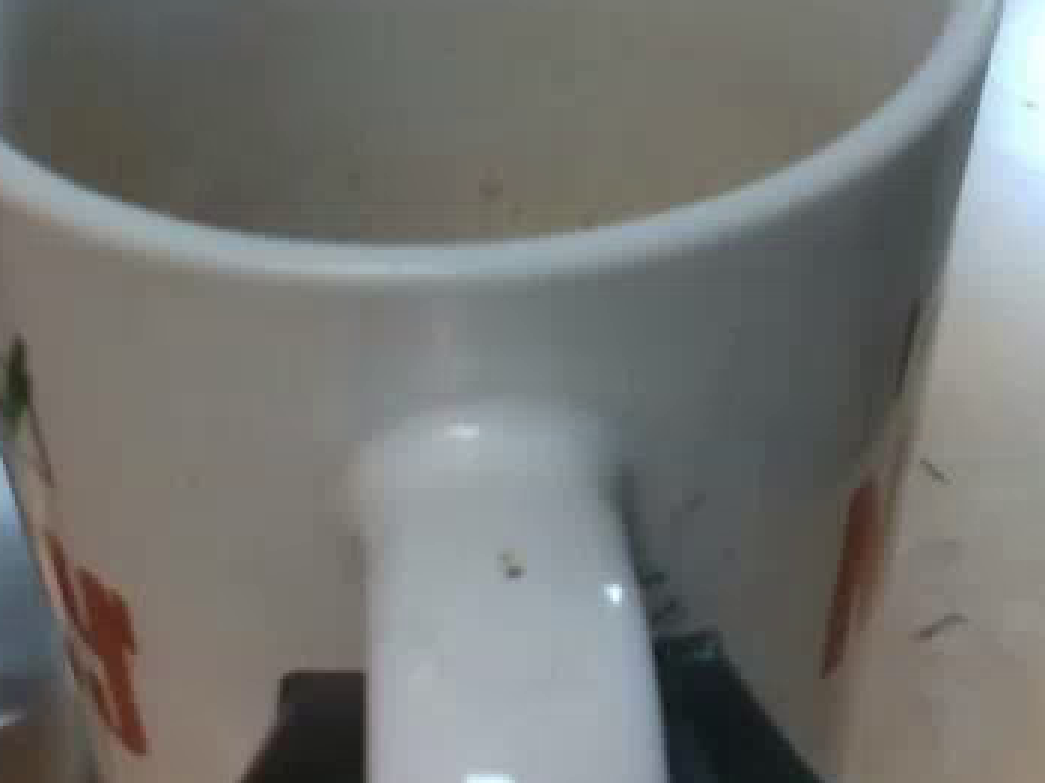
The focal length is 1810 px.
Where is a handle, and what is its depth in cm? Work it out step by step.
Position in the image: (501, 644)
Opposite edges: (367, 744), (661, 728)
Span in the image = √((661 - 367)² + (744 - 728)²) = 294 px
Real span ≈ 1.5 cm
Distance from the camera = focal length · real span / span in the image = 1810 · 1.5 / 294 = 9.2 cm
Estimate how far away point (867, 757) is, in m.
0.319
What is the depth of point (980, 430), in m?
0.371
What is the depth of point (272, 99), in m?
0.178
